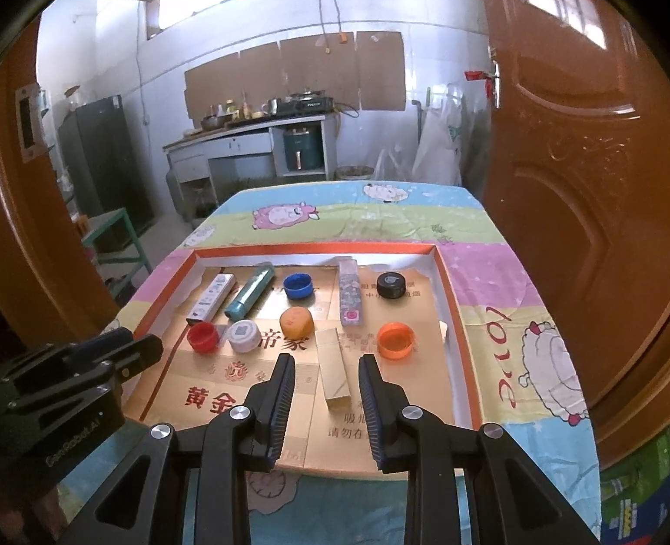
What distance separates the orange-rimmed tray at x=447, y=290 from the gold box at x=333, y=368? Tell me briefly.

Somewhere around 4.9 inches.

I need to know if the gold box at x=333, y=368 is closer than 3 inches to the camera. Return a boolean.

false

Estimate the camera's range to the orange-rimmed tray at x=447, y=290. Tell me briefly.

It's about 9.2 inches away.

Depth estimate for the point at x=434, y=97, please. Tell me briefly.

62.3 inches.

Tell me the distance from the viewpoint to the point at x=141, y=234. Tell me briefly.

About 85.0 inches.

